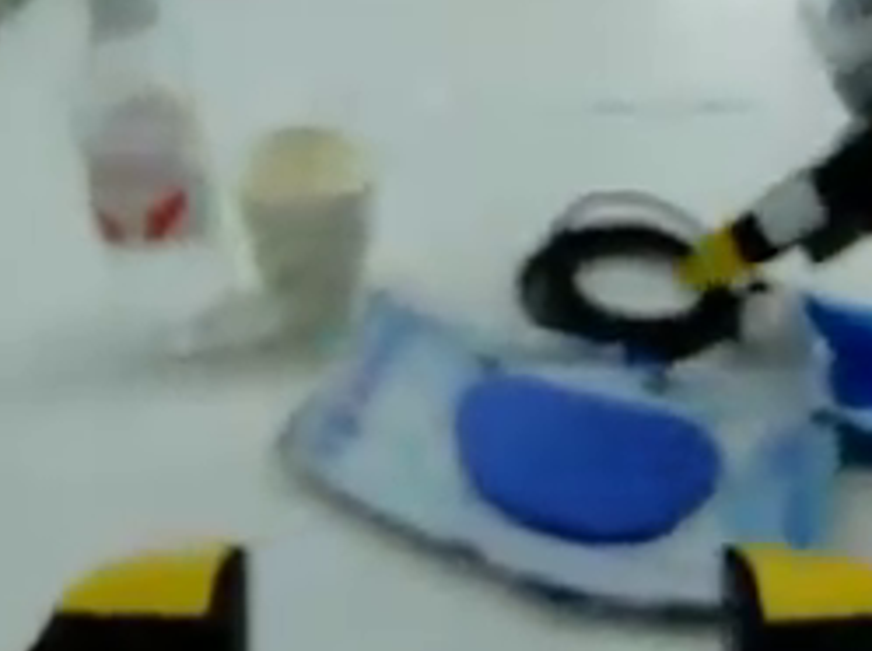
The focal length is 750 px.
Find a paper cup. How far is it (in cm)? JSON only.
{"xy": [302, 194], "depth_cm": 30.9}
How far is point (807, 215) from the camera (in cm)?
29.9
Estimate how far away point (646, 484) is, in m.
0.268
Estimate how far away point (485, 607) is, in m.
0.234
